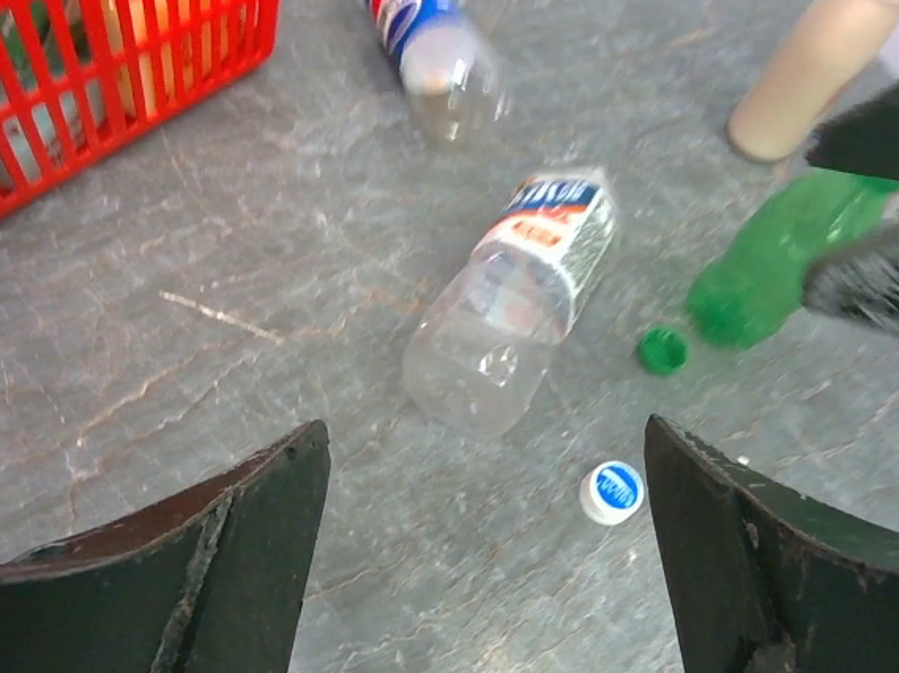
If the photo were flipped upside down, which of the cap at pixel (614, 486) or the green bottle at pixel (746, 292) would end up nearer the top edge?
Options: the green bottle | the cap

the cap

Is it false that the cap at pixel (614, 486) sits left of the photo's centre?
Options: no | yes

yes

